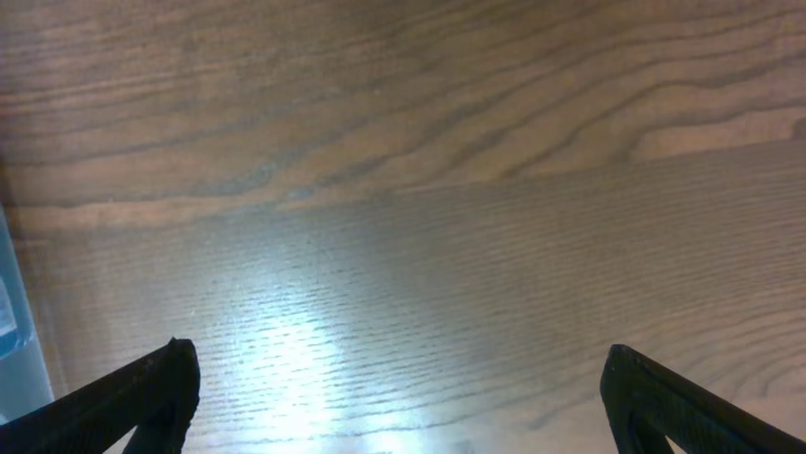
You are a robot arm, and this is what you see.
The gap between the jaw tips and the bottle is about 0.30 m.
